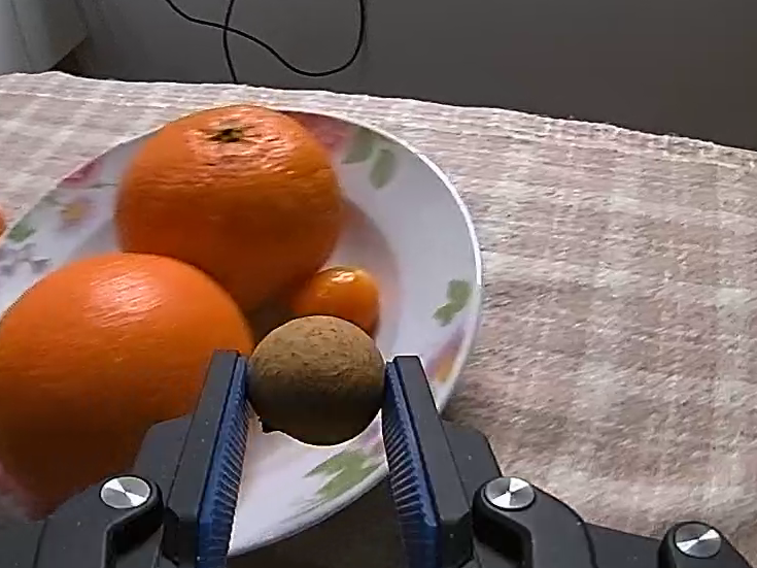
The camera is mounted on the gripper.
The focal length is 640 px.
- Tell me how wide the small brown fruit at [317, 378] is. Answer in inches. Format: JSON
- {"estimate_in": 1.0}
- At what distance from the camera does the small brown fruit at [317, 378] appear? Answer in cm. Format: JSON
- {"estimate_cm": 11.0}
